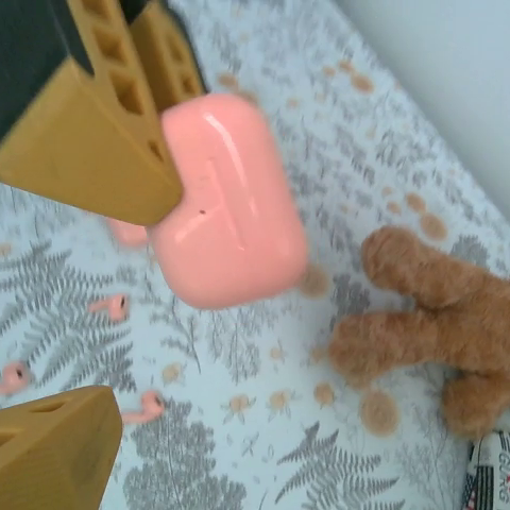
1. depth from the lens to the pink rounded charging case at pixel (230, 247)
11.3 centimeters
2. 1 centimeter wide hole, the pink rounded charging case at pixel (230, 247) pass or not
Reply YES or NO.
NO
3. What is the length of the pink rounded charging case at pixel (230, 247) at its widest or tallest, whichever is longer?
5.6 centimeters
